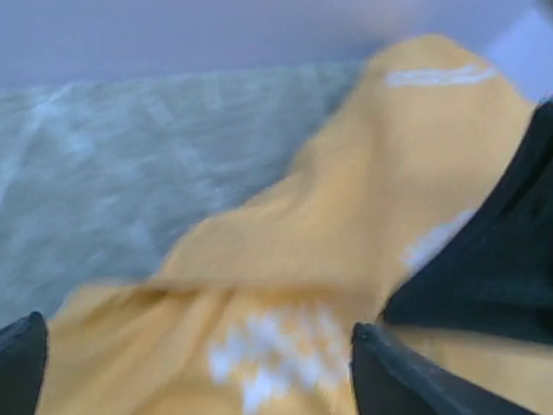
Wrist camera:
Q: How far into the scene is the point at column 376, row 211, counting from the camera?
A) 2106 mm
B) 1054 mm
C) 528 mm
A: C)
Q: Give me the range from the camera to the point at column 522, row 312.
A) 266 mm
B) 123 mm
A: A)
Q: Which of these two is further from the camera: the point at column 210, row 38, the point at column 493, row 360?
A) the point at column 210, row 38
B) the point at column 493, row 360
A: A)
